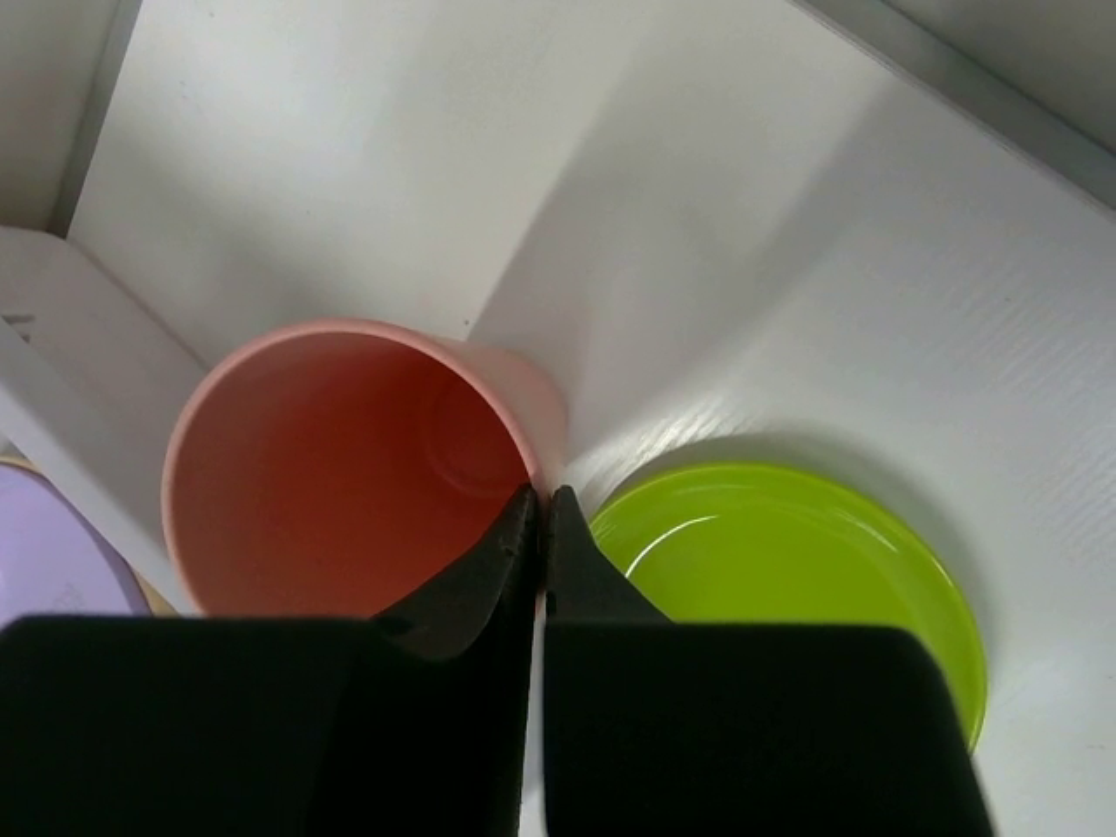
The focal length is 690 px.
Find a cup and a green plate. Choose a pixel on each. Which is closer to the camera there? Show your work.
Cup: pixel (351, 452), depth ~ 20.0 cm
Green plate: pixel (734, 541), depth ~ 24.5 cm
Depths: 20.0 < 24.5
Closer to the camera: cup
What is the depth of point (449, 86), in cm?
25.7
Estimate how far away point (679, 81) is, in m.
0.228
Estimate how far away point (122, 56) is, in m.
0.313
